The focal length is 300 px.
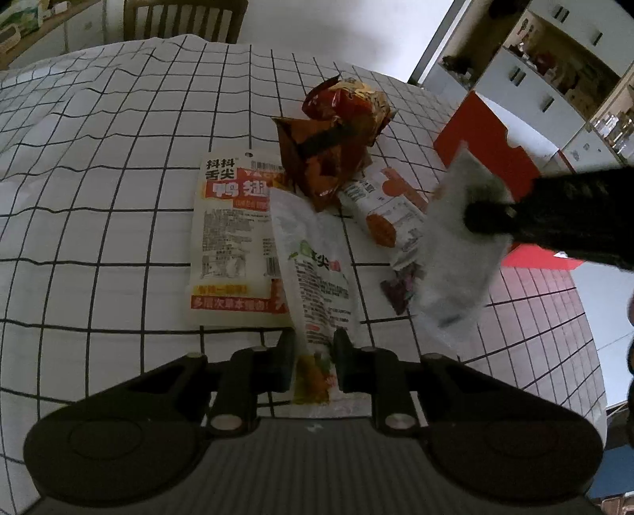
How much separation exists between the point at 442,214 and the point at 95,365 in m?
0.238

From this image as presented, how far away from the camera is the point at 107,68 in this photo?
0.901 ft

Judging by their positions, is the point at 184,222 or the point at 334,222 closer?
the point at 184,222

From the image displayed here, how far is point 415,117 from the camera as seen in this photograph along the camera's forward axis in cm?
42.8

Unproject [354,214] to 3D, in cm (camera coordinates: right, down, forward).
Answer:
(3.4, -4.1, 24.0)

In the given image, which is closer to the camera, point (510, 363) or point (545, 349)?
point (510, 363)

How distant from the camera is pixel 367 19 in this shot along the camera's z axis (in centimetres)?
84.3

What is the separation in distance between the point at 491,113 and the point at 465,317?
0.276 meters

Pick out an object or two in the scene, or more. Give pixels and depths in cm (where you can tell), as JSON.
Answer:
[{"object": "white snack packet", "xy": [317, 277]}, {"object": "flat white-and-red packet", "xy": [234, 241], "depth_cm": 19.3}, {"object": "checked tablecloth", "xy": [99, 197], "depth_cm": 19.1}]

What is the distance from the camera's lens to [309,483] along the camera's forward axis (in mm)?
42

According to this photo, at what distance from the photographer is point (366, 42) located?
0.944 m

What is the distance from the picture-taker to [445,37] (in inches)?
79.95

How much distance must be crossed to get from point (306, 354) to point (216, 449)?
91mm

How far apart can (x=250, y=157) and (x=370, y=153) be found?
145 mm

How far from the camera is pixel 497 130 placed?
277 mm

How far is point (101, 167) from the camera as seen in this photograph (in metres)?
0.204

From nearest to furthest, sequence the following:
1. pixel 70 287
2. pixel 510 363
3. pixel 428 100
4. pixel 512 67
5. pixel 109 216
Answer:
pixel 70 287 → pixel 109 216 → pixel 510 363 → pixel 428 100 → pixel 512 67

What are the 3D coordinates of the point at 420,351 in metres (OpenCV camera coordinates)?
(0.083, 0.067, 0.213)
